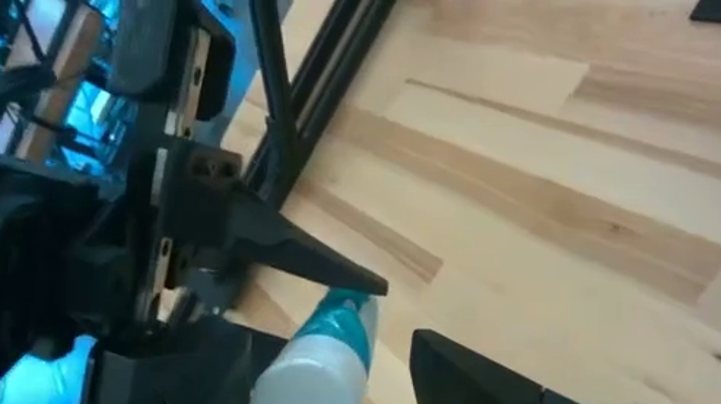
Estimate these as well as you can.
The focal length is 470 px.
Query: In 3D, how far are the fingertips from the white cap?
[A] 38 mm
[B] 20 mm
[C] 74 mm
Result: [B]
